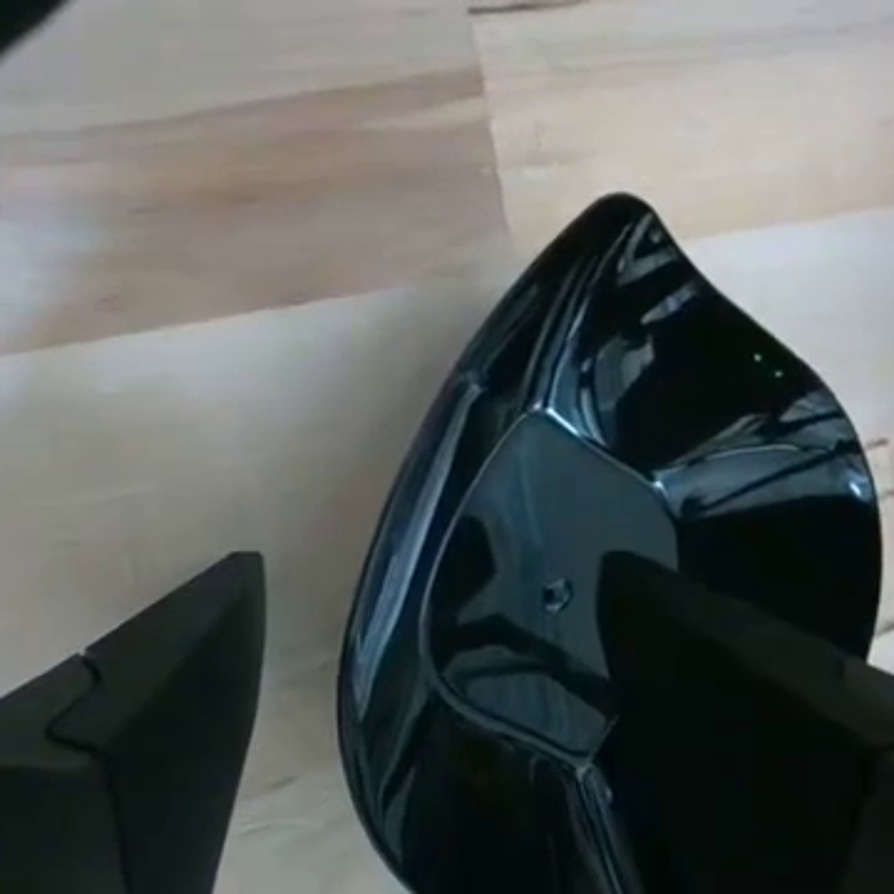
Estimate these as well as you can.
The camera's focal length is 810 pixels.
- If the jaws kept going straight ahead, would they pass within 1.9 cm of the glossy black mini plate at [636, 433]? (Y/N)
- N
